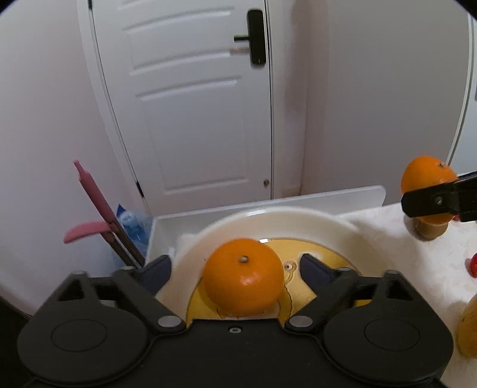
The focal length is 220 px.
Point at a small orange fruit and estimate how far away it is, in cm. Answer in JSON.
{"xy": [242, 278], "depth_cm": 13.6}
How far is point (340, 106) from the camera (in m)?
0.701
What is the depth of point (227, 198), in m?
1.300
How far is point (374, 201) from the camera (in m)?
0.233
